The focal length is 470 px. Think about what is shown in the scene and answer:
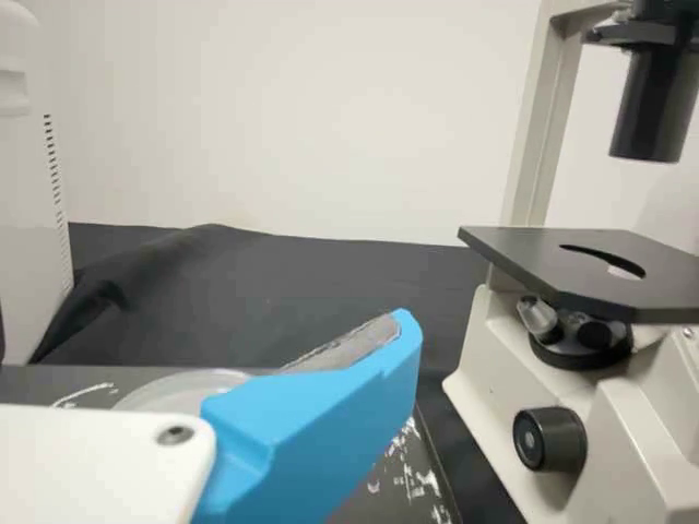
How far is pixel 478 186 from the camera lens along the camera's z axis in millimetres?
1238

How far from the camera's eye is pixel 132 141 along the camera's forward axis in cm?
126.1

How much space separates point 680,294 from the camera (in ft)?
1.099

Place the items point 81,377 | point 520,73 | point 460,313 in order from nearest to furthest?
point 81,377 < point 460,313 < point 520,73

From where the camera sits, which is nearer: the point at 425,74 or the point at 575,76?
the point at 575,76

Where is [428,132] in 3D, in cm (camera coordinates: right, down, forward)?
(19.8, -32.5, 120.5)

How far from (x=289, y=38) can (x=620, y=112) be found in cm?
96.5

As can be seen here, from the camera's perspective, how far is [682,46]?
332 mm

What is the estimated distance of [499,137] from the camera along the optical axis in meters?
1.196

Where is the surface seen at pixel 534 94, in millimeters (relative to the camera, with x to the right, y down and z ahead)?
(192, -174, 500)

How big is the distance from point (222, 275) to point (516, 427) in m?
0.674

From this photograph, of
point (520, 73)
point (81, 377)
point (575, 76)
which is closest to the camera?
point (81, 377)

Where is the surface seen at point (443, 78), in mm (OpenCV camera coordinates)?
(228, -446, 1165)

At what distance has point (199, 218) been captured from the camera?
4.352ft

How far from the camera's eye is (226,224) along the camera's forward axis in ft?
4.341

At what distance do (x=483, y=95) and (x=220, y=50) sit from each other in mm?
655

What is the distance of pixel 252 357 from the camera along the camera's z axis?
2.096 feet

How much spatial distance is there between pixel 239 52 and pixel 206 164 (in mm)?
292

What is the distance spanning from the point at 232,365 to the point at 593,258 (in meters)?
0.436

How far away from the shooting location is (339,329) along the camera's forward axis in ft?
2.448

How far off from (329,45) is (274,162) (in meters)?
0.317

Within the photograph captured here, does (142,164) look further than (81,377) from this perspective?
Yes

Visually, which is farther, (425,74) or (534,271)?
(425,74)
